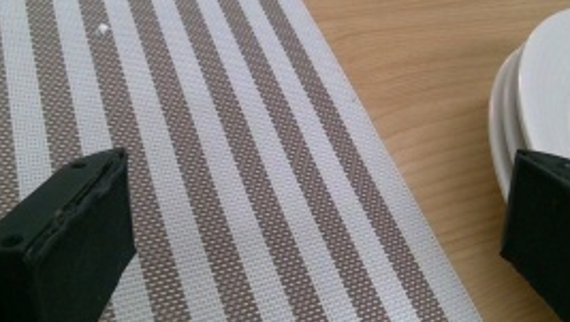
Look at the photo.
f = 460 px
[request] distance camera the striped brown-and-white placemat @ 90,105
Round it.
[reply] I'd say 18 centimetres.
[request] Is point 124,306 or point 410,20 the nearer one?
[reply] That's point 124,306.
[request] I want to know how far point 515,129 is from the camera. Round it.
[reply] It's about 17 centimetres away.
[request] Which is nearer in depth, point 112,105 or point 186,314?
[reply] Point 186,314 is the nearer one.
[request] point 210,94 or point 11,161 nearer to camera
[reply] Point 11,161 sits closer.
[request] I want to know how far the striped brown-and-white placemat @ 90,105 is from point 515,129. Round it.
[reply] Roughly 17 centimetres in a straight line.
